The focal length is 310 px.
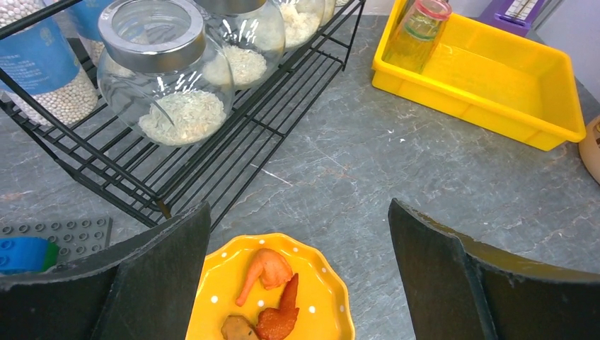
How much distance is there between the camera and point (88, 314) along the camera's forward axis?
0.063m

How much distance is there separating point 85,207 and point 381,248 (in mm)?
383

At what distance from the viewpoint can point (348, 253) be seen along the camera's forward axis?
399 millimetres

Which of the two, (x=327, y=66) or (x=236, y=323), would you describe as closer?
(x=236, y=323)

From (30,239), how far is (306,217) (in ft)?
0.994

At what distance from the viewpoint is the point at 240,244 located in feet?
1.200

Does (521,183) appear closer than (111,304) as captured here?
No

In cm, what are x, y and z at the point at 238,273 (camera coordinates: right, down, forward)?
(-7.7, 12.2, 35.7)

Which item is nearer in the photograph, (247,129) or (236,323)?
(236,323)

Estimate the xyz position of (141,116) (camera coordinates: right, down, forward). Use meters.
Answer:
(-0.127, -0.041, 0.234)

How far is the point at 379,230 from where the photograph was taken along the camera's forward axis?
423 millimetres

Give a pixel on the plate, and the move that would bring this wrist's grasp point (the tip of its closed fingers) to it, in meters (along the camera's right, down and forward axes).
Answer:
[276,298], offset (-0.030, 0.128, 0.200)

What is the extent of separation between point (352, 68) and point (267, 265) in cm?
41.2

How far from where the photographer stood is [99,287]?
6.6 cm

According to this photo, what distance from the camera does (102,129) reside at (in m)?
0.437

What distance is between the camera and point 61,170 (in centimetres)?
40.0

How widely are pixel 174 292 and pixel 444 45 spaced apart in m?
0.740

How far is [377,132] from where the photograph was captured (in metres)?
0.515
